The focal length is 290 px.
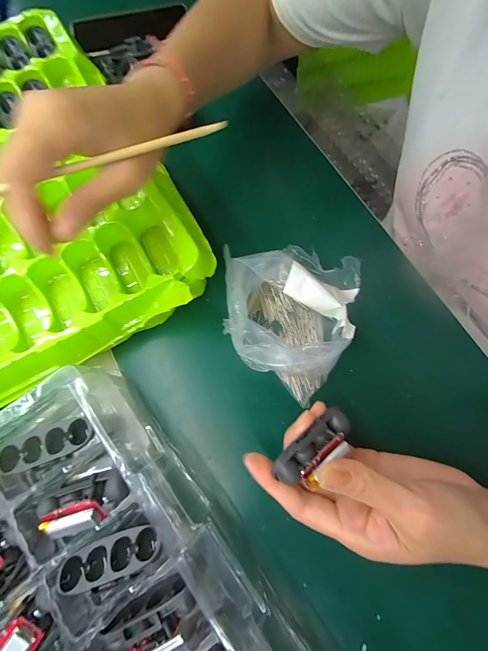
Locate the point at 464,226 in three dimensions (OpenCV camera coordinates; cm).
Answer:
(17.7, -7.9, 23.1)

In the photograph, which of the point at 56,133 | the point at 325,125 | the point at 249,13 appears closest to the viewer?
the point at 56,133

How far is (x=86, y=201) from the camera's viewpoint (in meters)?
0.181

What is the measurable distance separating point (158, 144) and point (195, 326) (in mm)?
151

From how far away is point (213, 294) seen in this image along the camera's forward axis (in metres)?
0.286

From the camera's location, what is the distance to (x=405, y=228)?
312 millimetres

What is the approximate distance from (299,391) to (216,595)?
0.154 m

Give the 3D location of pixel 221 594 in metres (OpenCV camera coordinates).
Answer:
(-0.015, 0.184, 0.197)

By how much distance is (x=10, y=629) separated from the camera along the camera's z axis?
0.551 feet

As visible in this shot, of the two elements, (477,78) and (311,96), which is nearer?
(477,78)

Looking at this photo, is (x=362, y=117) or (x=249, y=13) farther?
(x=362, y=117)

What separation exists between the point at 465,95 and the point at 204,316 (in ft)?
0.820

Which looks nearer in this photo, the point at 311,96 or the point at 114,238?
the point at 114,238

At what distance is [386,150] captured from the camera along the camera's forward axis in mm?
878

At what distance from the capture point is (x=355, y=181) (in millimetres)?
963

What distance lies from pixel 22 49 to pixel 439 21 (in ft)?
1.367

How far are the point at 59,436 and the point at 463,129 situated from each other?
0.350 meters

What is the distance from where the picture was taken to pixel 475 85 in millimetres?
182

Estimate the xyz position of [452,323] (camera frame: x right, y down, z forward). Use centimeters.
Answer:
(21.0, -0.2, 29.0)

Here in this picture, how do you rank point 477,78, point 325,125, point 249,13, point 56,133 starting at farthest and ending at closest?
point 325,125 > point 249,13 > point 477,78 > point 56,133

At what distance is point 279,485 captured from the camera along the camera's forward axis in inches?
7.37

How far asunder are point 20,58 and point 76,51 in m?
0.075

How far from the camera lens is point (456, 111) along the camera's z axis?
197mm
